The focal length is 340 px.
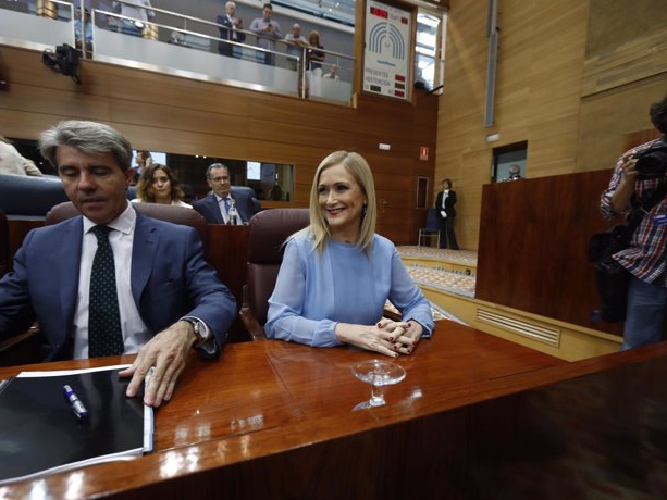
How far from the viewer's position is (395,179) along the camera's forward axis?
7423 mm

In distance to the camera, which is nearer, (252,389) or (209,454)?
(209,454)

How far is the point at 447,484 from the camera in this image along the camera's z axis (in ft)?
1.66

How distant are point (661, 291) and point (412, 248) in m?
5.60

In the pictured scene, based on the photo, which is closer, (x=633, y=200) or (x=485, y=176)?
(x=633, y=200)

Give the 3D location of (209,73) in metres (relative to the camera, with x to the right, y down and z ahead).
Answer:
(-2.14, -3.04, 5.72)

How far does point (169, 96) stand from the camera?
5456mm

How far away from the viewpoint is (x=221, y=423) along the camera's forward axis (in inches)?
22.9

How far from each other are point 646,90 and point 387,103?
4.11 metres

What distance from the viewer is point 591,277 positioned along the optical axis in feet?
7.22

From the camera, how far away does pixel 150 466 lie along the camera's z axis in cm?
32

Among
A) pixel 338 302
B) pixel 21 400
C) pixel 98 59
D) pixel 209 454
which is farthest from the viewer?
pixel 98 59

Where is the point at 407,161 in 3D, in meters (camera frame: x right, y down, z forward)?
(1.64, -1.97, 7.50)

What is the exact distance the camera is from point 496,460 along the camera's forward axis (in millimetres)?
538

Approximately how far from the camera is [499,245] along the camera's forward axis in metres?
2.82

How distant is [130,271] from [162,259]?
0.34ft

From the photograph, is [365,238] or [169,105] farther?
[169,105]

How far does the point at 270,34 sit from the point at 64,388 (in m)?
6.86

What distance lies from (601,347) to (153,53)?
674 centimetres

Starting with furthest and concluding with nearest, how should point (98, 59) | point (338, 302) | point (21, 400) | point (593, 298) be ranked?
point (98, 59)
point (593, 298)
point (338, 302)
point (21, 400)

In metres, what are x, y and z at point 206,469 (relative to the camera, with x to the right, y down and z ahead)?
(-0.12, 0.21, 0.32)

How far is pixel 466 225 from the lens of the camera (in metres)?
7.07

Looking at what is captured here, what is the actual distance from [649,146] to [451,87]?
6.84 m
